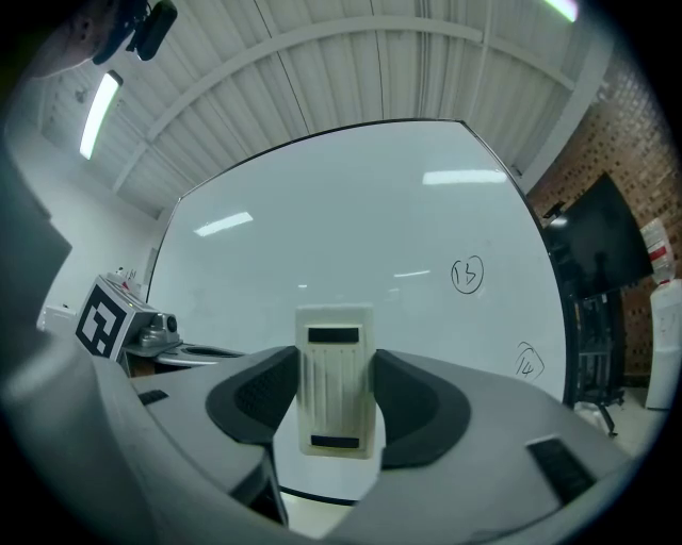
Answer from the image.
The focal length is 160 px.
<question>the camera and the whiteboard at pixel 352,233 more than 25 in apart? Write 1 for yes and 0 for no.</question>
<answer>0</answer>
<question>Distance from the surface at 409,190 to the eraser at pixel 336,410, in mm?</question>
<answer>311 mm</answer>
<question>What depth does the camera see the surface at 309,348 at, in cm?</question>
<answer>9.6 cm</answer>
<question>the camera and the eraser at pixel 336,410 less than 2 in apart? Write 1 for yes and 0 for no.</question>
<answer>0</answer>
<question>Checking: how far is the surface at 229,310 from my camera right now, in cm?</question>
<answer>27.0 cm</answer>
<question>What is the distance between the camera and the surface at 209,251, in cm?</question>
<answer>32.4 cm</answer>
